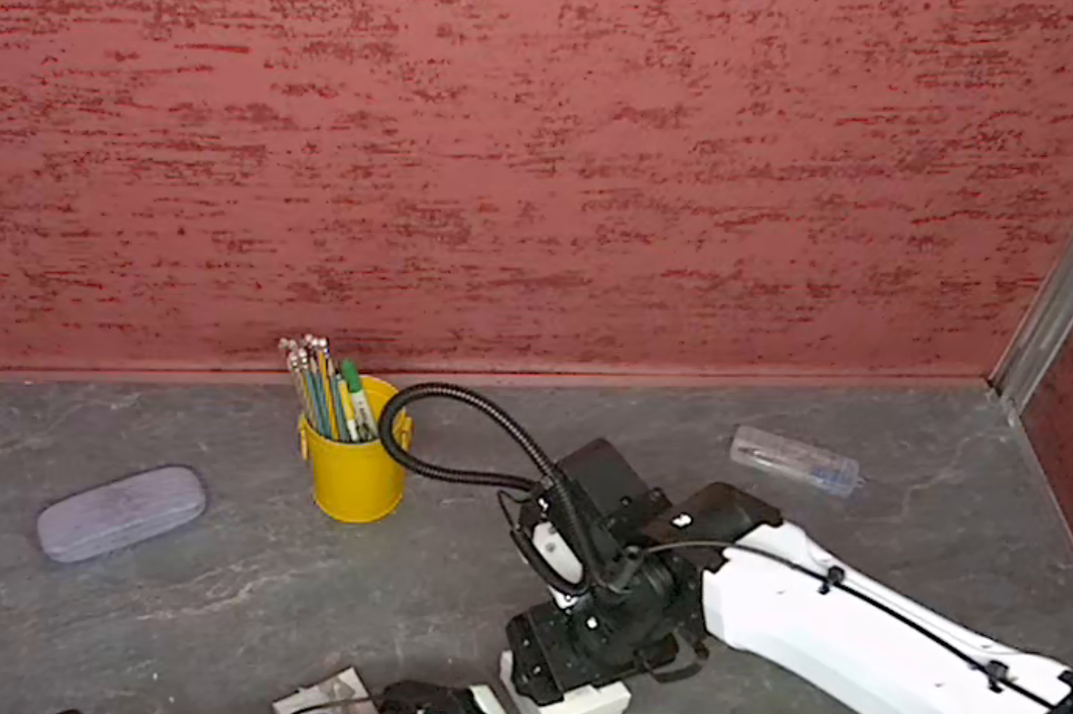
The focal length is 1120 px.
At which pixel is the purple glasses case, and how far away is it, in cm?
(117, 511), 107.4 cm
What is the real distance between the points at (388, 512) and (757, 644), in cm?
55.6
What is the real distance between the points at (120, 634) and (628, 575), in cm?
57.1
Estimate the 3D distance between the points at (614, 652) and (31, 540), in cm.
60.0
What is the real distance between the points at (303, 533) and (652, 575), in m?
0.53
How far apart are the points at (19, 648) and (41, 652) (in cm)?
2.3
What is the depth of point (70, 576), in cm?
107.2
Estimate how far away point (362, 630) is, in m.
1.03
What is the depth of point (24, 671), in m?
1.01
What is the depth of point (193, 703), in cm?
99.3
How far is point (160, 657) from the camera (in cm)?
101.7
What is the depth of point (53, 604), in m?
1.05
